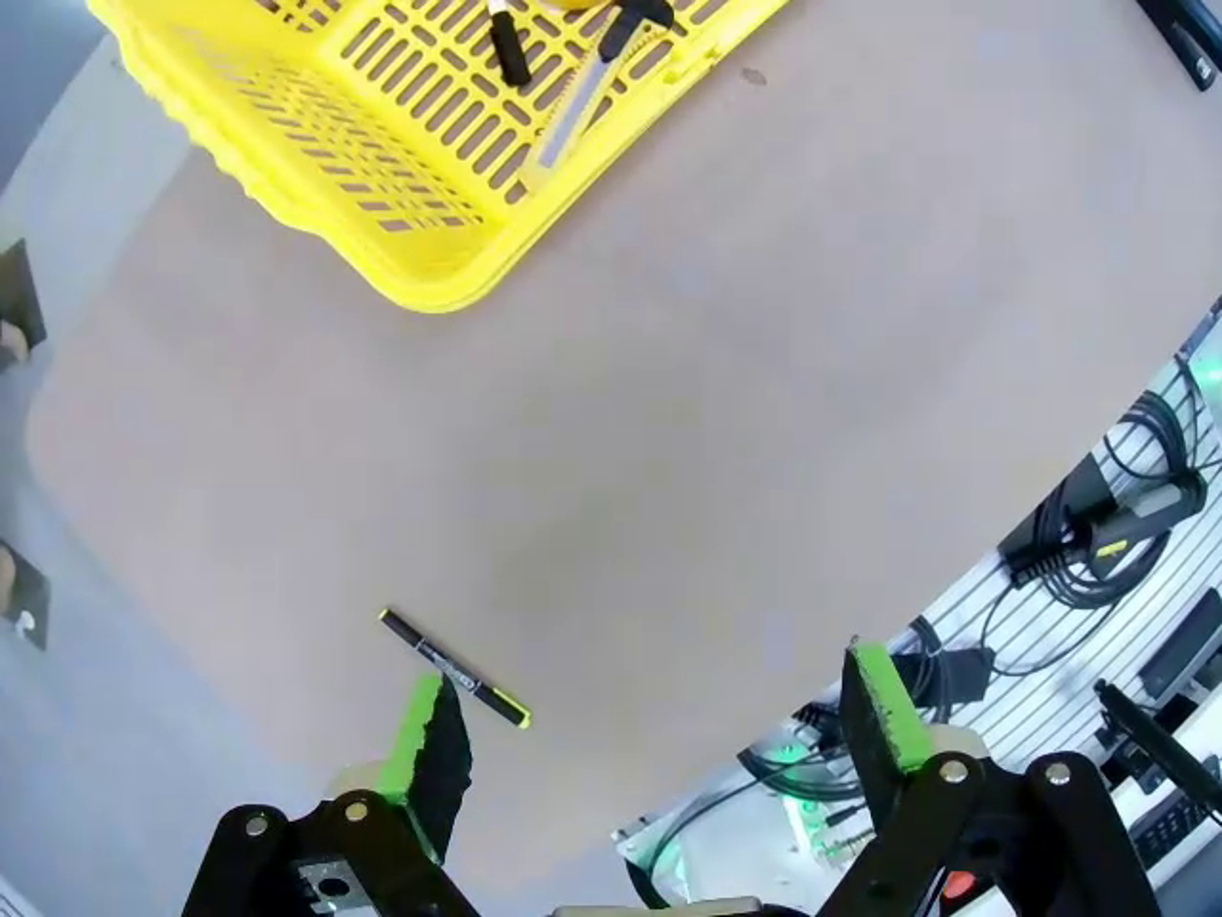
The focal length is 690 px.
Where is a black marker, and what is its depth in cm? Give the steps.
Position in the image: (413, 639)
Opposite edges: (380, 615), (529, 723)
Size in the image = sqrt((529 - 380)^2 + (723 - 615)^2) = 184 px
Physical size: about 13.3 cm
Depth = focal length * physical size / size in the image = 690 * 13.3 / 184 = 49.9 cm
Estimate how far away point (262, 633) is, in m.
0.475
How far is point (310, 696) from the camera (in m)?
0.488
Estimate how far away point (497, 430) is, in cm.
43.1
